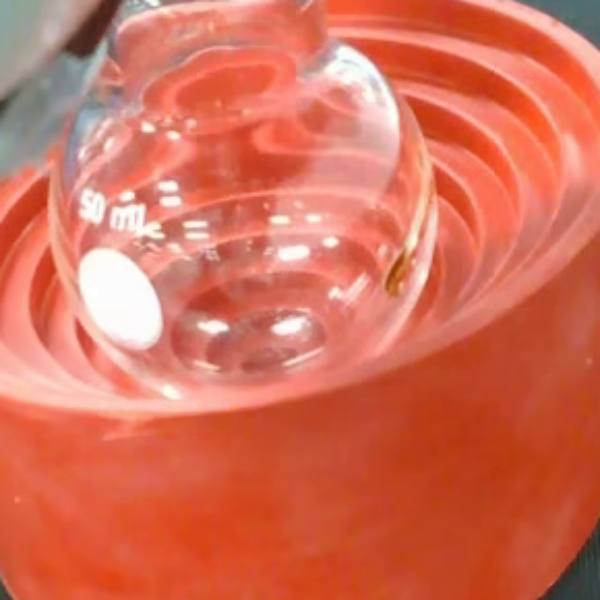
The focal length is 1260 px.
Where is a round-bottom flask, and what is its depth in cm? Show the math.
Pixel: (245, 195)
Edges: (49, 194), (431, 172)
Apparent size = sqrt((431 - 49)**2 + (194 - 172)**2) = 383 px
Real size ~ 4.7 cm
Distance = focal length * real size / apparent size = 1260 * 4.7 / 383 = 15.5 cm
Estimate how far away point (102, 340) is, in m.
0.155
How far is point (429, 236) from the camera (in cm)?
15.7
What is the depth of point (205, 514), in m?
0.137
